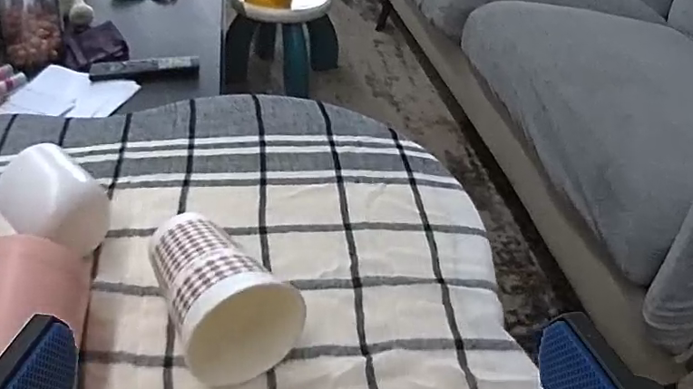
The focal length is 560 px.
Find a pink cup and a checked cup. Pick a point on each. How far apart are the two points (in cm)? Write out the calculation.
Pink cup: pixel (24, 294), depth ≈ 26.8 cm
Checked cup: pixel (228, 298), depth ≈ 27.0 cm
Difference in the image plane ≈ 11.3 cm
Depth difference = 27.0 - 26.8 = 0.2 cm
Total distance = sqrt(difference in the image plane^2 + depth difference^2) = sqrt(11.3^2 + 0.2^2) = 11.3 cm
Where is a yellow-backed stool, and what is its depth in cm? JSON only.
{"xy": [278, 17], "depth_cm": 136.2}
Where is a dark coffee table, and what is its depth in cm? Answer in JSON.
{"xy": [163, 36], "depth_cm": 86.2}
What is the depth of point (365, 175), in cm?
45.9
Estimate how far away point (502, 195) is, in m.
1.208
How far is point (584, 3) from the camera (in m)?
1.180
